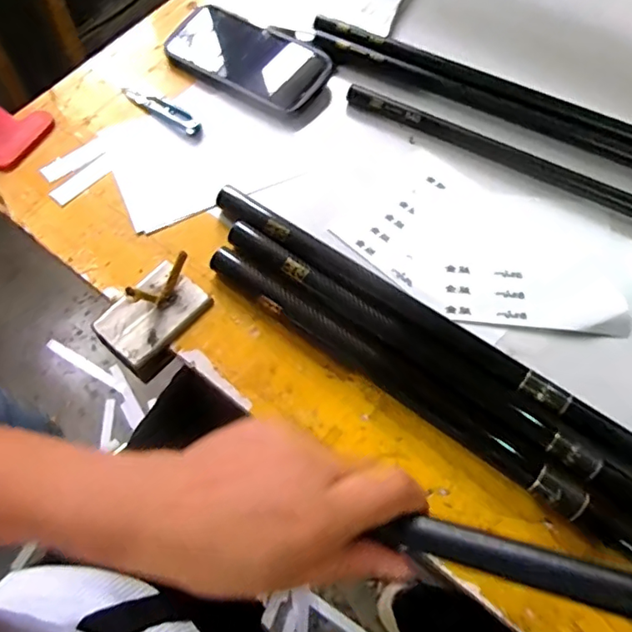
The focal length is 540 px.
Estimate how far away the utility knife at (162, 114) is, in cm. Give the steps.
Edge pixels: (123, 88), (199, 133)
Physical span parallel to the image plane ≈ 8.6 cm
Apparent span = √((199 - 123)² + (133 - 88)²) = 88 px
Distance = focal length · physical span / apparent span = 540 · 8.6 / 88 = 52.8 cm
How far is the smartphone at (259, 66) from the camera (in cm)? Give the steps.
Edge pixels: (177, 27), (320, 90)
Physical span parallel to the image plane ≈ 15.6 cm
Apparent span = √((320 - 177)² + (90 - 27)²) = 156 px
Distance = focal length · physical span / apparent span = 540 · 15.6 / 156 = 54.0 cm
